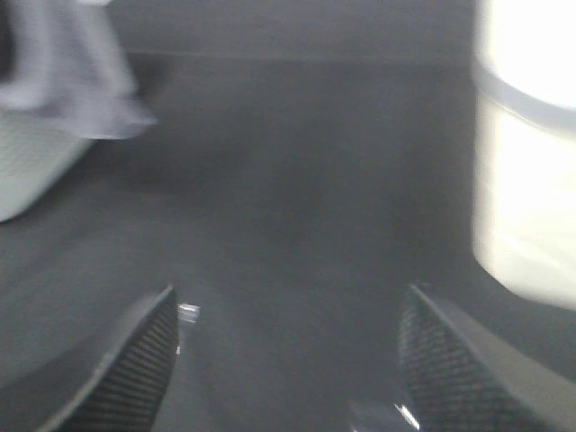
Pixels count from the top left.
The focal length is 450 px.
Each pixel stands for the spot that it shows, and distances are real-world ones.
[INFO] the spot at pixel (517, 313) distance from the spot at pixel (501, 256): 5.5 cm
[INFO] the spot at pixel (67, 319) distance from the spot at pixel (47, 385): 42.8 cm
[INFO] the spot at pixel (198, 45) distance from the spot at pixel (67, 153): 29.9 cm
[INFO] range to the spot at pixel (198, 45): 77.9 cm
